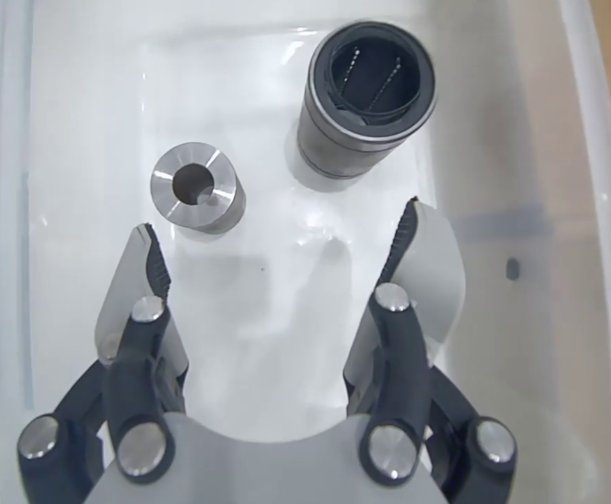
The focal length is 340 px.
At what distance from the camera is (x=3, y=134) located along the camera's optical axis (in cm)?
9.1

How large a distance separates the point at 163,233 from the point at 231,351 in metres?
0.08

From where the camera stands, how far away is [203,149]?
0.459ft

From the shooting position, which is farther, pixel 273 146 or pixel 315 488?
pixel 273 146

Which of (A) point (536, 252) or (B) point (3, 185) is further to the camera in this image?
(A) point (536, 252)

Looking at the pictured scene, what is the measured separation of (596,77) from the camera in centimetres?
10.3

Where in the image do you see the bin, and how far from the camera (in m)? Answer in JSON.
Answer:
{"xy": [552, 158], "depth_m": 0.118}

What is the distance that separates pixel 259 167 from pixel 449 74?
117 millimetres

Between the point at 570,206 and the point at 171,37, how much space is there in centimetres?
22.0

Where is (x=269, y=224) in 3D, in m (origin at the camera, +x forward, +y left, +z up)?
(0.193, 0.023, 0.016)

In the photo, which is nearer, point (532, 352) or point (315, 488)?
point (315, 488)

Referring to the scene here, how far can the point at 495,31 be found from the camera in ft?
0.44

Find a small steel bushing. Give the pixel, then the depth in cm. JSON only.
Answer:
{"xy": [196, 196], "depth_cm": 15.0}

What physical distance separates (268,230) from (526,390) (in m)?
0.14

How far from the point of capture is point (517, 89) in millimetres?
129

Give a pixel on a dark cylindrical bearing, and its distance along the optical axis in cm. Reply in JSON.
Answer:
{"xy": [367, 99], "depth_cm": 14.8}

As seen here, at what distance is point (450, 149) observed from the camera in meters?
0.18

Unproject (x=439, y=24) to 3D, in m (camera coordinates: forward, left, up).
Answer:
(0.175, -0.075, 0.126)

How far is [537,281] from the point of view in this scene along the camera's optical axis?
0.13 metres

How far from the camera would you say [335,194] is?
0.642 feet
